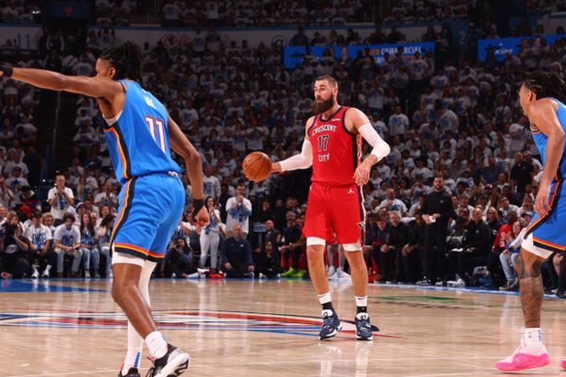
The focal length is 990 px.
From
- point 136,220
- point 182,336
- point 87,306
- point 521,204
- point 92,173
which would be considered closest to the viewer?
point 136,220

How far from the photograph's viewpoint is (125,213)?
5825 millimetres

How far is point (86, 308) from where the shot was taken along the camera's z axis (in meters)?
12.0

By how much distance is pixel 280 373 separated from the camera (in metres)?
6.72

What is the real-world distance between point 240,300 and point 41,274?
26.8 feet

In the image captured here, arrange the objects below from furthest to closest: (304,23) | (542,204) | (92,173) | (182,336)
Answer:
(304,23) > (92,173) > (182,336) > (542,204)

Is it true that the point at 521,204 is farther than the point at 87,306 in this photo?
Yes

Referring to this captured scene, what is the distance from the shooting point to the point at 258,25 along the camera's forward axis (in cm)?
3195

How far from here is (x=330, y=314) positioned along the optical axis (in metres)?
9.09

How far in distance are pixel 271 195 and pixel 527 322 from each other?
704 inches

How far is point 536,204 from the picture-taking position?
6894 mm

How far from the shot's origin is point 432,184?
2141 cm

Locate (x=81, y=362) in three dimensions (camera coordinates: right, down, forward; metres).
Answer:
(-1.43, 1.24, 7.13)

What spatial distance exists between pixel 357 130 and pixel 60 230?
12312 mm

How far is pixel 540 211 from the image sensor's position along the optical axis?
698 cm

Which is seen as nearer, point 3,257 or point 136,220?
point 136,220

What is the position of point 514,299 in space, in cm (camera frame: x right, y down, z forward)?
(347, 167, 1488)

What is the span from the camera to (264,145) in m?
26.3

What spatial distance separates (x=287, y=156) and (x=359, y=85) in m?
4.11

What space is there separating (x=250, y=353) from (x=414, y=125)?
59.6 ft

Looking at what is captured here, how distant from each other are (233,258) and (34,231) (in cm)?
427

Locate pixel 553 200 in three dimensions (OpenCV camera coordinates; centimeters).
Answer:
(192, 9, 702)

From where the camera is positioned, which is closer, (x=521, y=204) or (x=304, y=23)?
(x=521, y=204)
